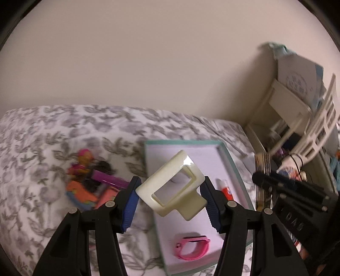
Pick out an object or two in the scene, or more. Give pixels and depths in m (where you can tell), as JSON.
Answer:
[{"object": "floral bedspread", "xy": [42, 138]}, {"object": "teal-rimmed white tray", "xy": [231, 163], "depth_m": 0.332}, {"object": "pink band", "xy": [192, 247]}, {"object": "glue tube", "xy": [225, 189], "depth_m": 0.275}]

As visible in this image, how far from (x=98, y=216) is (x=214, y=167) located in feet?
1.051

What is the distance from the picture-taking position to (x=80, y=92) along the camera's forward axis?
36.3 cm

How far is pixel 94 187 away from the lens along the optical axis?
0.686 ft

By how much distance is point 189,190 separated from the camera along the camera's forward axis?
102 millimetres

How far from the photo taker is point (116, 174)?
26.4cm

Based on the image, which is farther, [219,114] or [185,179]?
[219,114]

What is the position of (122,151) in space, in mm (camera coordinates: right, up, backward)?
(-114, -14, -304)

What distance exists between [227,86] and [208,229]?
0.472 meters

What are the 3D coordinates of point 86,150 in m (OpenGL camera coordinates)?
(-0.181, -0.008, -0.243)

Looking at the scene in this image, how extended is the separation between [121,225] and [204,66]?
0.462 meters

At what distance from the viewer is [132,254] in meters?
0.164

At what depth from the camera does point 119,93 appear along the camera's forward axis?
1.300 ft

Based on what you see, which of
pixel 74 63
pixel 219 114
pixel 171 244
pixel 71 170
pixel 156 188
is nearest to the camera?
pixel 156 188

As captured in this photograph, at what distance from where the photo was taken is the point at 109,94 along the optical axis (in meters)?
0.391

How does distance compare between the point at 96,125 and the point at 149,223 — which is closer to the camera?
the point at 149,223

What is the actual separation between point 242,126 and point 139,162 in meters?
0.548

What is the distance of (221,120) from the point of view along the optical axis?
51.8cm
